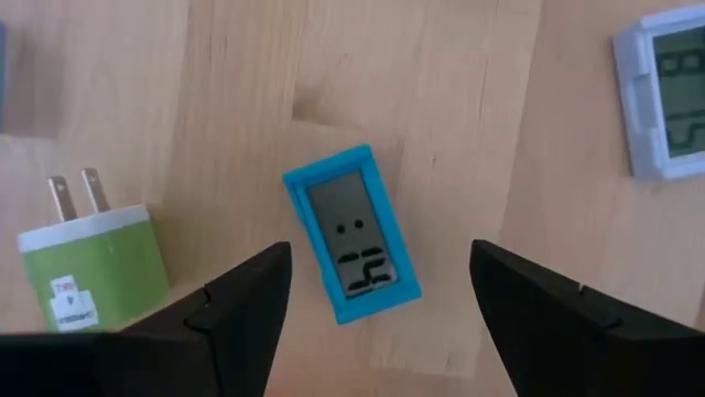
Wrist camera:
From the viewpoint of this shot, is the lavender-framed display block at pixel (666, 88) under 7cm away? no
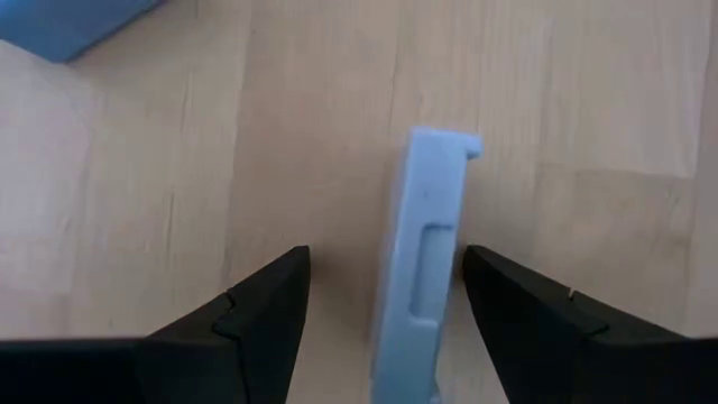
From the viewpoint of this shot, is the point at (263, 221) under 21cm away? yes
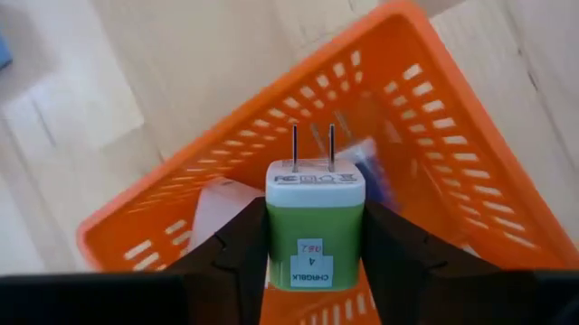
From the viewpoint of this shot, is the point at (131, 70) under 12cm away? no
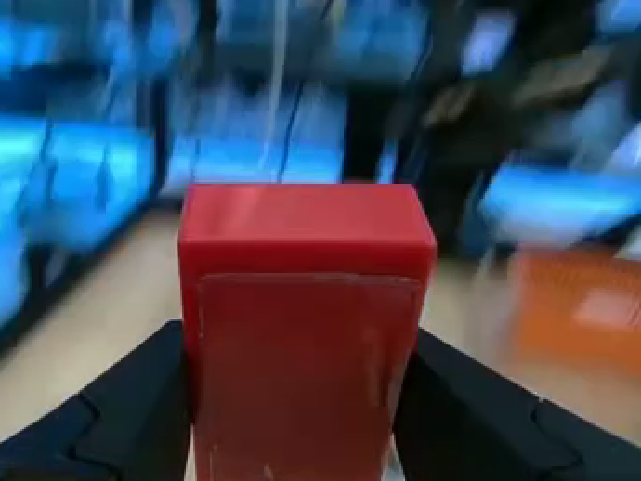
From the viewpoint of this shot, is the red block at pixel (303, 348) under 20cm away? yes
